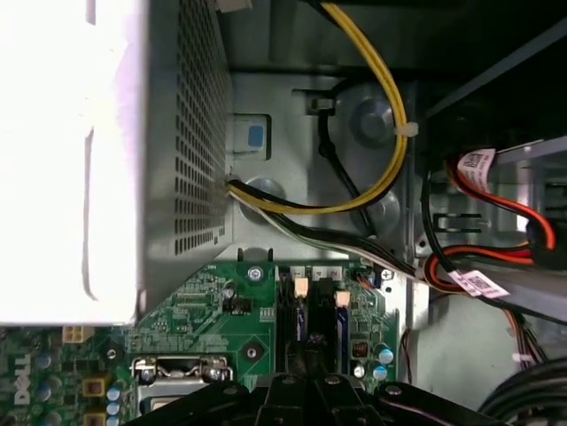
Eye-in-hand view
camera to pixel (184, 199) distance pls Answer: 0.079 m
what depth is pixel (438, 170) at Answer: 0.188 m
Camera-to-processor socket located at (169, 374) range? Answer: 0.187 m
So how far away from us is pixel (312, 106) in this picture? Answer: 0.206 m
Between pixel (339, 191) and pixel (528, 389), what's closest to the camera? Answer: pixel (528, 389)
What's the z-distance of pixel (397, 220) from the camera? Answer: 0.209 m
Estimate the real-world distance between pixel (528, 389) and the processor socket located at (169, 374). Answer: 0.170 m
Pixel (526, 137) is how far from the camera? Answer: 0.126 m
